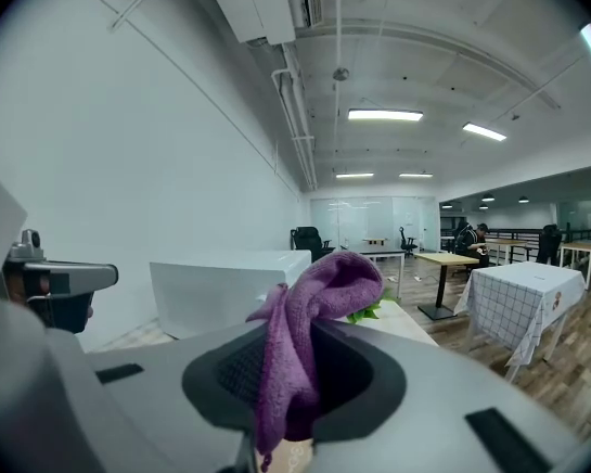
Check whether the distance from the camera to the point at 197,176 exceeds 1 foot. Reply YES or NO.
Answer:
YES.
Based on this photo, what's the distance between the point at 423,164 and the point at 309,178? Use feet.
Answer:
13.1 feet.
Quick one: depth of the point at 309,178? Use feet.
Answer:
15.4 feet.
